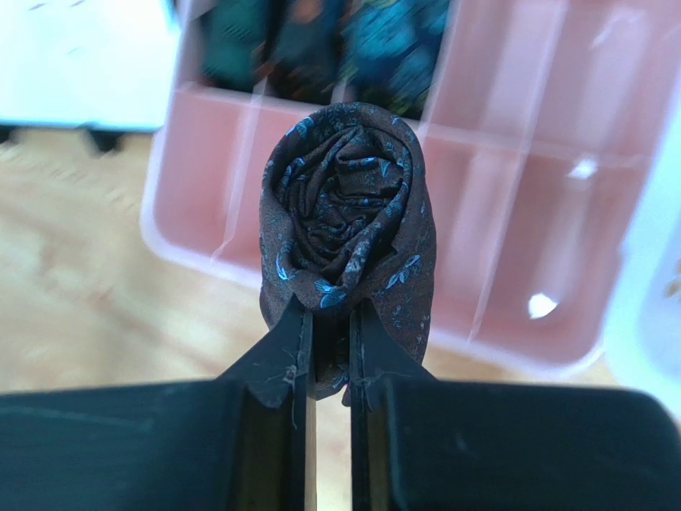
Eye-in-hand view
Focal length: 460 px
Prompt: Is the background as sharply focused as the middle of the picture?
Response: No, the background is blurry while the middle of the picture is much sharper.

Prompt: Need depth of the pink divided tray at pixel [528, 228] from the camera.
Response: about 31.9 cm

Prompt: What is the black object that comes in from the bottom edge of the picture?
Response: It is the gripper, with its two jaws closing in the middle.

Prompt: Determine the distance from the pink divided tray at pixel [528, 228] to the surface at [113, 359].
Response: about 41.0 cm

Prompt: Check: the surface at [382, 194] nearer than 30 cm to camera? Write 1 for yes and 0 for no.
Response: 1

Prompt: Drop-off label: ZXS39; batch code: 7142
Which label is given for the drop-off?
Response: The drop-off label is ZXS39.

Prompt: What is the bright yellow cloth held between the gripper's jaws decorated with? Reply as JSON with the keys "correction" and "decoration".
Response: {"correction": "The cloth in the jaws is dark, not bright yellow.", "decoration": "blue leaf-like print"}

